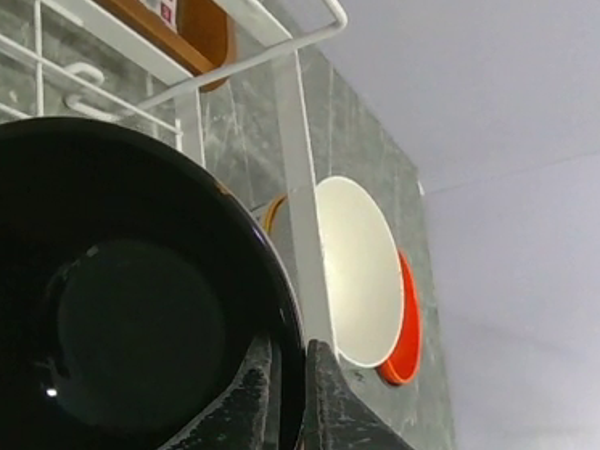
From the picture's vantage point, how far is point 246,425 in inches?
3.59

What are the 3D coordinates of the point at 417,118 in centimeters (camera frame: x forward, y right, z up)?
(83.3, 15.3, 13.8)

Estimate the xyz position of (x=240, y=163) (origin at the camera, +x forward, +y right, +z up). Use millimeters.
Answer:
(463, -43, 44)

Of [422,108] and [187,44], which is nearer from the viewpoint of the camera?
[187,44]

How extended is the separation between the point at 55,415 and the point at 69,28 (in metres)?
0.22

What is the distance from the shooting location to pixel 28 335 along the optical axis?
0.18 metres

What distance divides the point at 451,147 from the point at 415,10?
0.32 metres

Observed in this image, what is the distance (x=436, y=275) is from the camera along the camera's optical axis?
98.1 cm

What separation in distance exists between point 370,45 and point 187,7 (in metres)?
0.31

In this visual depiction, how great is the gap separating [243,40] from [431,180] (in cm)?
55.6

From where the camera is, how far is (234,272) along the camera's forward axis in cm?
17.2

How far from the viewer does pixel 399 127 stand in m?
0.85

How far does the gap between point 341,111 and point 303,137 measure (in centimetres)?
42.8

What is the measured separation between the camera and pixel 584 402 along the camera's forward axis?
32.70 inches

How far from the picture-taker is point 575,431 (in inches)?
32.47

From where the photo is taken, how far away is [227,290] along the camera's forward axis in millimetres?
181

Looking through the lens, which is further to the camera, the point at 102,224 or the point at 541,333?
the point at 541,333

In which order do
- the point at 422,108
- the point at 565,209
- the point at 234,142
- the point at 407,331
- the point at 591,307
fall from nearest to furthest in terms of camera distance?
1. the point at 234,142
2. the point at 407,331
3. the point at 422,108
4. the point at 591,307
5. the point at 565,209

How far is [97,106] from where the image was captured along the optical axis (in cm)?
33.3

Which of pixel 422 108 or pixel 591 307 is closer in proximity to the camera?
pixel 422 108

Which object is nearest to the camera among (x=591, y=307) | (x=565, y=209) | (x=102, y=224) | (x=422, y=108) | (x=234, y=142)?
(x=102, y=224)

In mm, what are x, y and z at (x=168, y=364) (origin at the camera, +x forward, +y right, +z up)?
(186, -39, -42)

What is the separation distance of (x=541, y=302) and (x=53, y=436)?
2.741 feet
